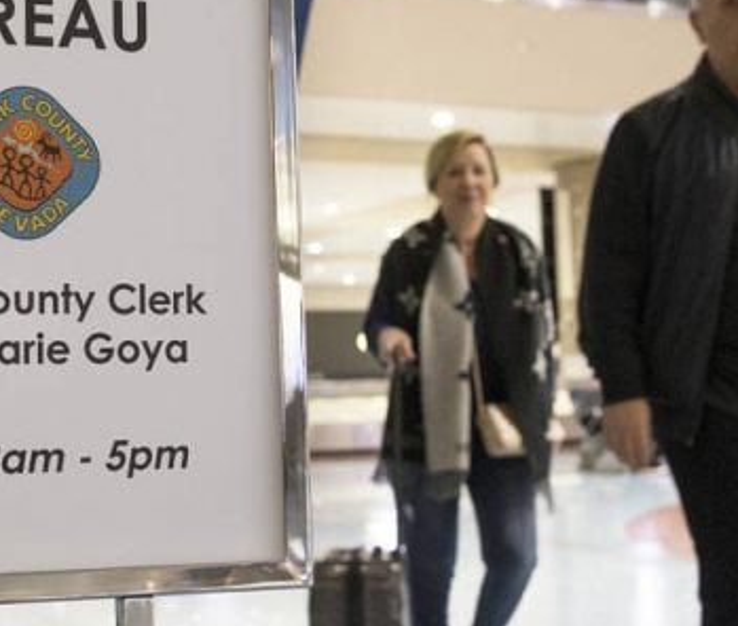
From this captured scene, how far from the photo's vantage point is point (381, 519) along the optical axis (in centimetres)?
1066

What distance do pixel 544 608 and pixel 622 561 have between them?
165cm

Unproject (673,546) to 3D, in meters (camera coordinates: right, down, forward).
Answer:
(1.60, 1.22, 8.24)

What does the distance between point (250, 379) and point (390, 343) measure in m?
2.38

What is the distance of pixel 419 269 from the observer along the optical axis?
13.4 ft

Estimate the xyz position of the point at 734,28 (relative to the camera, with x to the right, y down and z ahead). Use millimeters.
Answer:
(715, -556, 3018)

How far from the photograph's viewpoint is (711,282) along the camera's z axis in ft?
9.41

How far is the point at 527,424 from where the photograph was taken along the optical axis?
3904 mm

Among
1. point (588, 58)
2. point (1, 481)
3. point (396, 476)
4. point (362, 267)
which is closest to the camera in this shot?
point (1, 481)

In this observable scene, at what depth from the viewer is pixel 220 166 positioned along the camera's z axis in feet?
4.79

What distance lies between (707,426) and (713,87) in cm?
67

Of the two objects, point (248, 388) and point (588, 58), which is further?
point (588, 58)

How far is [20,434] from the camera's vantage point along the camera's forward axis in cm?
140

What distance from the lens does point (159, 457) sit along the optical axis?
1.43m

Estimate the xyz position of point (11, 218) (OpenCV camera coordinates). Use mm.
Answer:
(-319, -84, 1395)

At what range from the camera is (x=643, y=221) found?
3.03m

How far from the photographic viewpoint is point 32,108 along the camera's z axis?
4.60 feet

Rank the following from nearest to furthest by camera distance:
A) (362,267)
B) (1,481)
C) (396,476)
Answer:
1. (1,481)
2. (396,476)
3. (362,267)

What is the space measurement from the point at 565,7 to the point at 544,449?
11540mm

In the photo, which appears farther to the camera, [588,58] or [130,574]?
[588,58]

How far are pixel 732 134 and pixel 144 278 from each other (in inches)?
71.6

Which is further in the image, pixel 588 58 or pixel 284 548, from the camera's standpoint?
pixel 588 58

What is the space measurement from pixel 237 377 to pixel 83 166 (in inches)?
9.5
